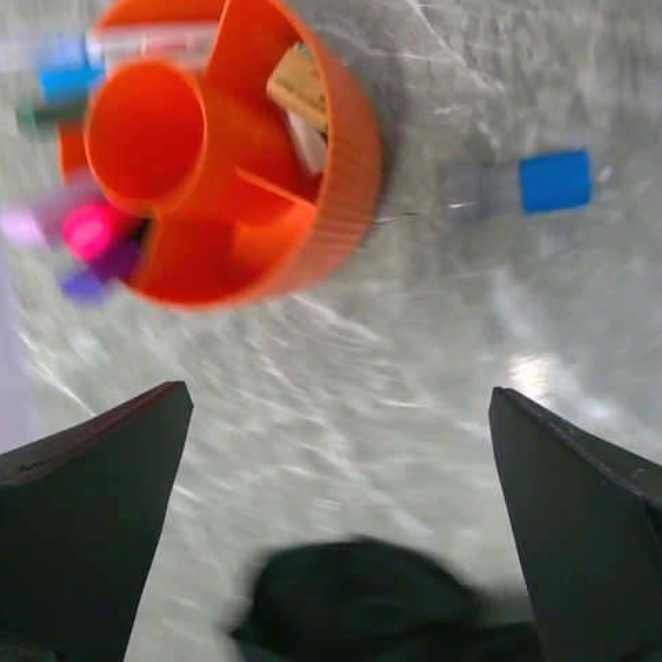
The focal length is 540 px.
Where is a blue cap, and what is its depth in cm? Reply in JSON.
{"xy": [556, 182], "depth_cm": 24.9}
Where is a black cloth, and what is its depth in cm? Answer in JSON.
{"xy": [353, 600], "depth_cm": 33.6}
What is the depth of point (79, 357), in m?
0.43
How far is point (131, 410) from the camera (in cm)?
11.8
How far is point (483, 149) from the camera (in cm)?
28.5
